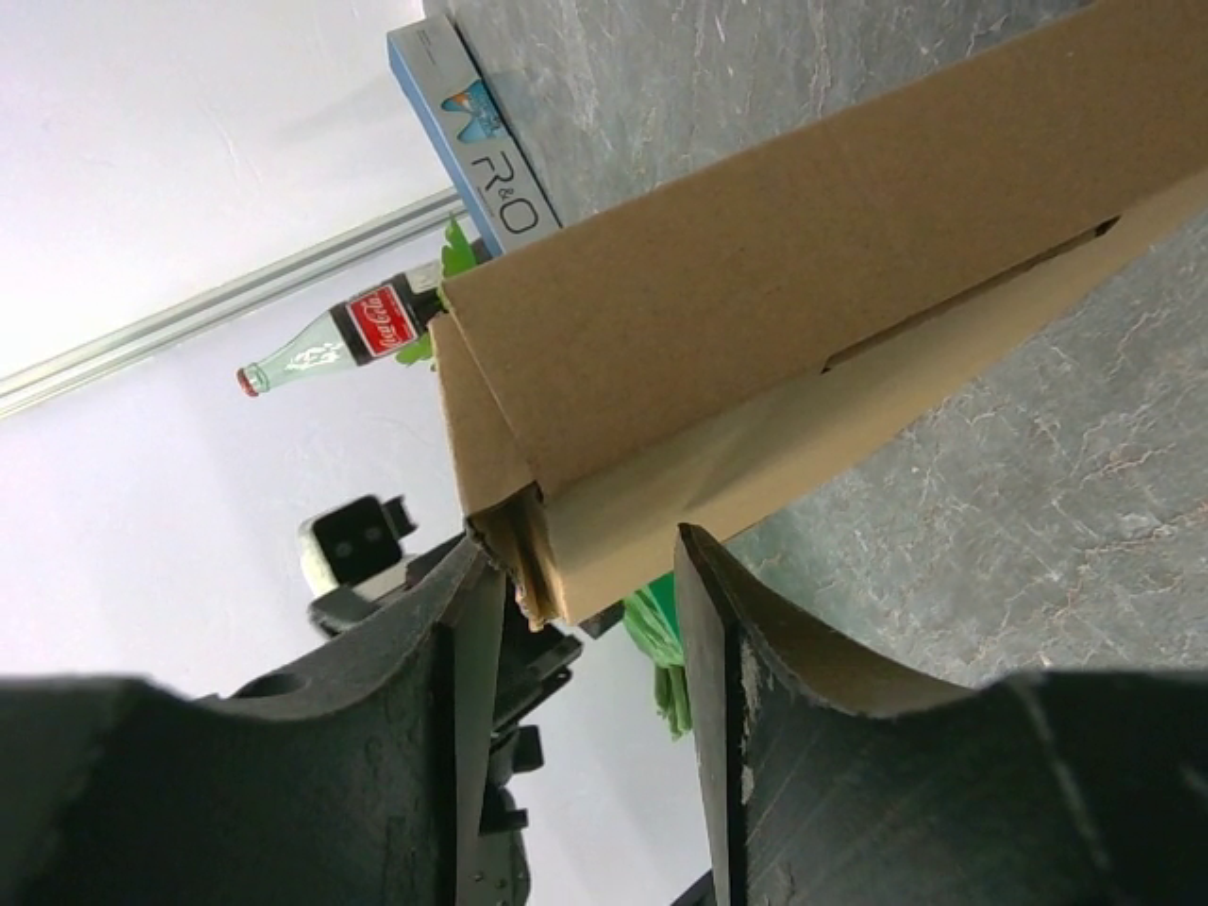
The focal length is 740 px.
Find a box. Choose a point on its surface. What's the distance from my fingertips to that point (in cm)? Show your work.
Where the fingertips would meet: pixel (589, 544), depth: about 14.9 cm
Box: pixel (442, 83), depth: about 52.2 cm
Ahead = object depth - fingertip depth = 52.2 - 14.9 = 37.3 cm
Right of the fingertips: about -11.0 cm
Down from the fingertips: about -28.2 cm
Straight-line distance = sqrt(ahead^2 + right^2 + down^2) = sqrt(37.3^2 + (-11.0)^2 + (-28.2)^2) = 48.0 cm
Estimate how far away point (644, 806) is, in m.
0.789
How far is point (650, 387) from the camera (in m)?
0.103
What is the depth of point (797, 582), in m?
0.424
